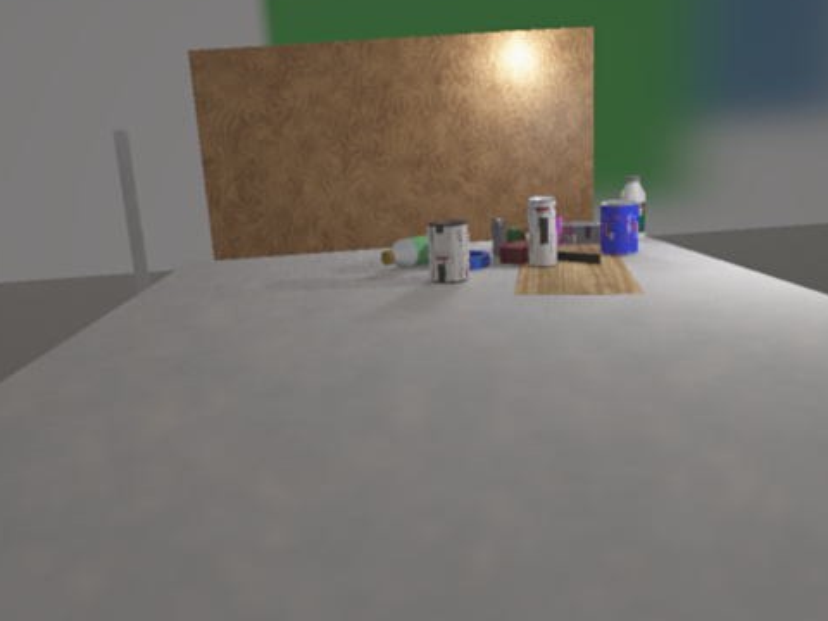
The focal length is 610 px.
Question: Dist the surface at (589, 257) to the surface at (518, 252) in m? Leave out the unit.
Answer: 0.14

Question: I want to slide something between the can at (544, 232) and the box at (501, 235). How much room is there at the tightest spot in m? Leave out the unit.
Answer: 0.09

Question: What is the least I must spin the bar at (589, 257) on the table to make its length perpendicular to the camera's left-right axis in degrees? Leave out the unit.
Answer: 47

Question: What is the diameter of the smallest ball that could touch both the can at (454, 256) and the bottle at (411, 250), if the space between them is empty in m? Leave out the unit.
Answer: 0.09

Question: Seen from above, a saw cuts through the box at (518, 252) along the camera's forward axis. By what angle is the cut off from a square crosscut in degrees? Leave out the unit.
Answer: 54

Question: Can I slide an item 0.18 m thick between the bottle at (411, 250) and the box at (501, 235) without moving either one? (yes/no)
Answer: no

